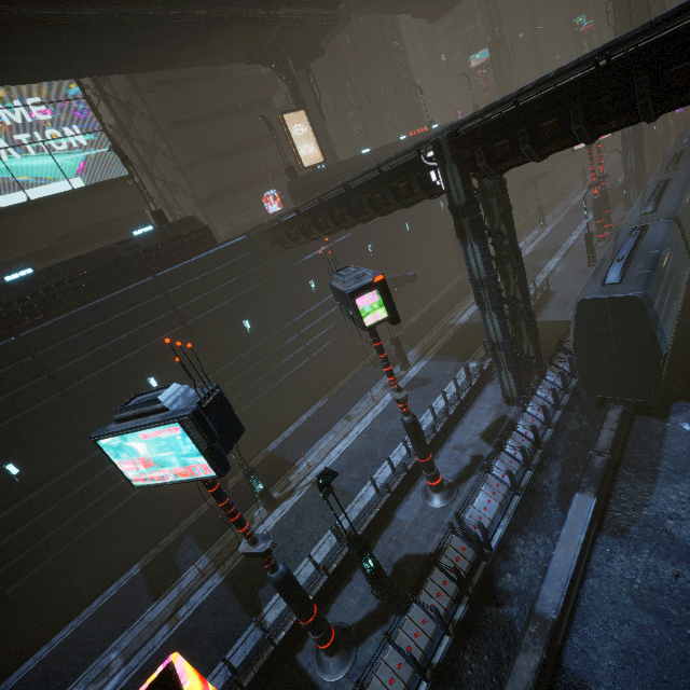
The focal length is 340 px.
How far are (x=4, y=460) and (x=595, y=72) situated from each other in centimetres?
2389

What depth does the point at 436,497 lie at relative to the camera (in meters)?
13.4

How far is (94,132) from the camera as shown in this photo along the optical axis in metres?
24.2

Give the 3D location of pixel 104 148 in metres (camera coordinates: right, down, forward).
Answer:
(-17.19, -14.04, 24.61)

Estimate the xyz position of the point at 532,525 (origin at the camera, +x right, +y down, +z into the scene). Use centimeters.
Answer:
(647, 624, 1193)

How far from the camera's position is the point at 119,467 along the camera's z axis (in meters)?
7.30

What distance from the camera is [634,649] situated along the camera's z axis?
28.7ft

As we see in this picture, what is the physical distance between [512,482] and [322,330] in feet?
52.2

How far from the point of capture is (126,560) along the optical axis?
1717 centimetres

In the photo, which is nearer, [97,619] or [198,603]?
[198,603]

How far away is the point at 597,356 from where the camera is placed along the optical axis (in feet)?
45.8

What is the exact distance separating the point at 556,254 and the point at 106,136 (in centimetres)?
3697

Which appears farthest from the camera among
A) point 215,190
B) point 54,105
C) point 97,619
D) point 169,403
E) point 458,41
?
point 458,41

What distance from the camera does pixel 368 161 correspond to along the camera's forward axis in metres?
27.9

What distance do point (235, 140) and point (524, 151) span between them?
94.3 ft

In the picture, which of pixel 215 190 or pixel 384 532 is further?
pixel 215 190

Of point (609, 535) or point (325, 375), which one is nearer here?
point (609, 535)

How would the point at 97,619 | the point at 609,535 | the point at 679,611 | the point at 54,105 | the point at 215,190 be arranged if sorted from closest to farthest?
the point at 679,611, the point at 609,535, the point at 97,619, the point at 54,105, the point at 215,190

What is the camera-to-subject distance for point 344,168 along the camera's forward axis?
26391 mm

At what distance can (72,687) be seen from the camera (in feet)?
42.0

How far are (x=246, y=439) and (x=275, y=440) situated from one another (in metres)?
1.92

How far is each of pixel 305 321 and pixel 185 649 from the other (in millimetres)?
17101

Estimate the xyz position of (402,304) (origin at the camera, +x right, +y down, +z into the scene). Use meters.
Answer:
(5.12, -3.59, 30.61)
